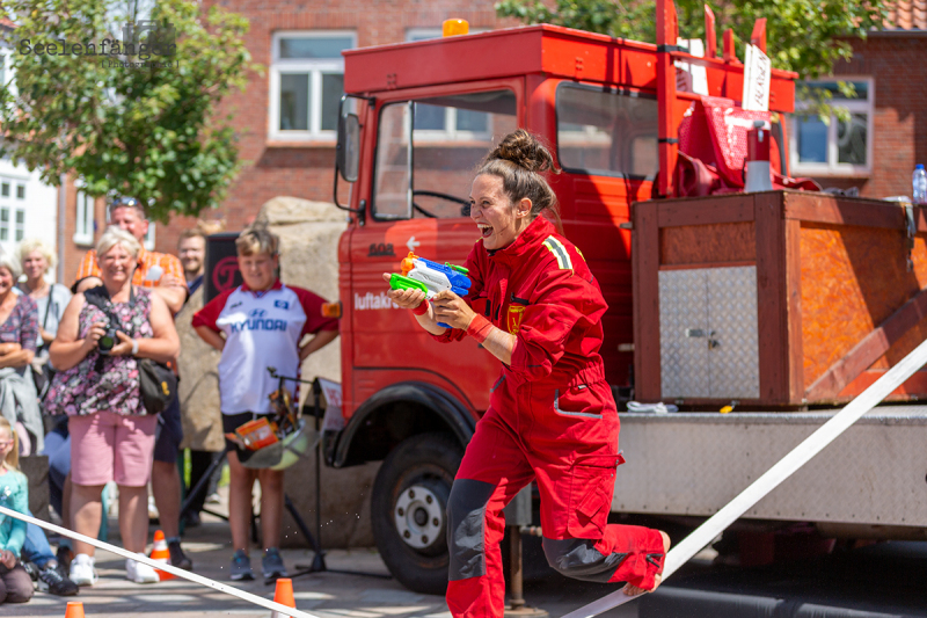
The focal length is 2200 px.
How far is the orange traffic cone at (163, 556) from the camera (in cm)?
1327.1
